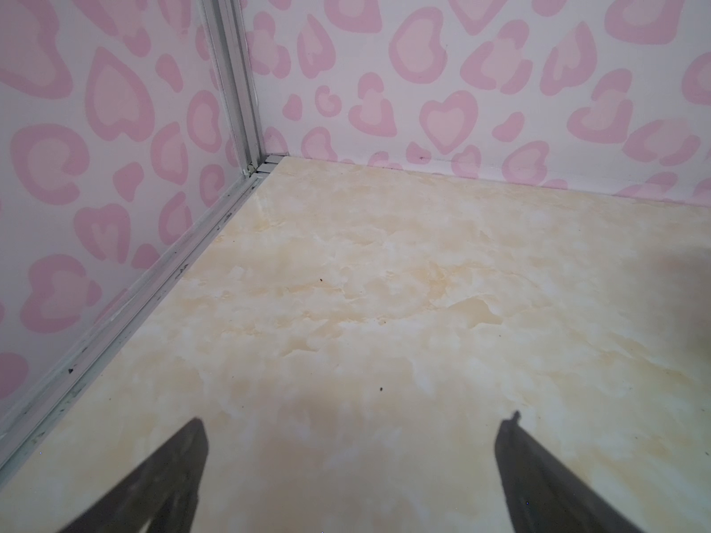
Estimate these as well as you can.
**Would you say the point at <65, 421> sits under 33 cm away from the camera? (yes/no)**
Yes.

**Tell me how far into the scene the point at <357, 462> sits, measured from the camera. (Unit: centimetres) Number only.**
17.5

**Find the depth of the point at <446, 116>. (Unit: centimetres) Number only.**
40.0

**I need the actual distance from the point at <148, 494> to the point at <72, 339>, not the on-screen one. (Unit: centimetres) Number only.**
29.5

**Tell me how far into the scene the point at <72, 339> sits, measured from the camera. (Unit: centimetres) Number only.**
26.9

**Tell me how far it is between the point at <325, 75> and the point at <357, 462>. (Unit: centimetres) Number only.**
41.8

